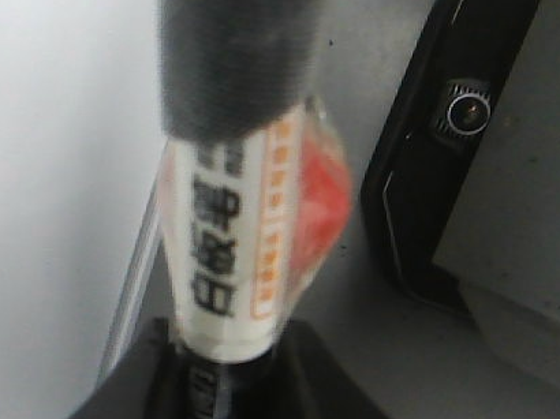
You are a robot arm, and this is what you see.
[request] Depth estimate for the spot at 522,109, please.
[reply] around 79.5 cm
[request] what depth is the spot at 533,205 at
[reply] around 71.3 cm
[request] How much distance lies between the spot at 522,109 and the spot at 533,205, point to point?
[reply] around 13.8 cm
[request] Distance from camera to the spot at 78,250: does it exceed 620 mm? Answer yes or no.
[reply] no
